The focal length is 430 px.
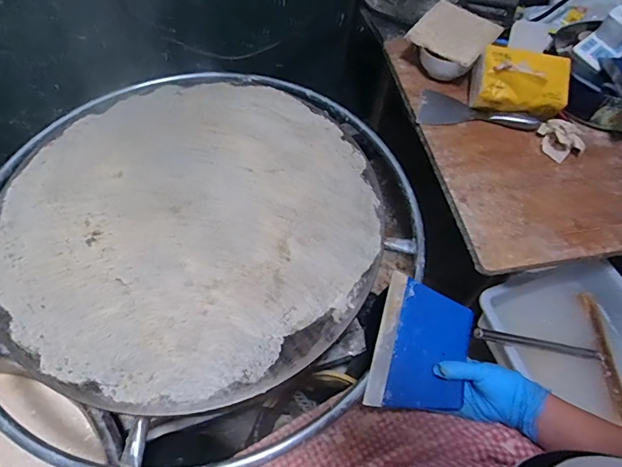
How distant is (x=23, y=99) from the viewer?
1.11 metres

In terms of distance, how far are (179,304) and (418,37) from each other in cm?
65.8

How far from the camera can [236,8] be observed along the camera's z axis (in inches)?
42.17

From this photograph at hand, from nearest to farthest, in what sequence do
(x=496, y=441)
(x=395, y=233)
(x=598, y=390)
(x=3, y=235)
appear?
(x=496, y=441)
(x=3, y=235)
(x=598, y=390)
(x=395, y=233)

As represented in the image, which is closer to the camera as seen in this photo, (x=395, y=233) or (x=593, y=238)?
(x=593, y=238)

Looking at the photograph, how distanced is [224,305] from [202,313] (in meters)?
0.03

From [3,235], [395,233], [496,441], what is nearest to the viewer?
[496,441]

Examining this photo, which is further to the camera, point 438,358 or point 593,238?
point 593,238

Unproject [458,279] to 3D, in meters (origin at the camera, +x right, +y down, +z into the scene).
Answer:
(0.432, 0.135, 1.267)

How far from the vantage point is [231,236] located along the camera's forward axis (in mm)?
644

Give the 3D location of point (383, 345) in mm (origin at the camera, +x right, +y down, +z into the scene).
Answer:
(99, 153, 595)

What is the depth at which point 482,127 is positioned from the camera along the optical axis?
79.5 centimetres

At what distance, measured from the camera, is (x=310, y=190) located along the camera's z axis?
0.69m

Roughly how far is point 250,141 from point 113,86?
0.64 m

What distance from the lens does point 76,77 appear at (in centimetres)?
110.8

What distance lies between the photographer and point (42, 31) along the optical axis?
996 mm

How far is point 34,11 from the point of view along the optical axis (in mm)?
951

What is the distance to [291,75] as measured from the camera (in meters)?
1.27

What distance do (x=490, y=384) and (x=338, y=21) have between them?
0.99 meters

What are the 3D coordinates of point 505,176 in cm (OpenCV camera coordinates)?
(33.2, -9.7, 73.4)

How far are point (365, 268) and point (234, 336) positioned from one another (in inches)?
8.11

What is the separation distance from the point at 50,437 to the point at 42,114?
84.3cm

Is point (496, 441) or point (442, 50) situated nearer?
point (496, 441)
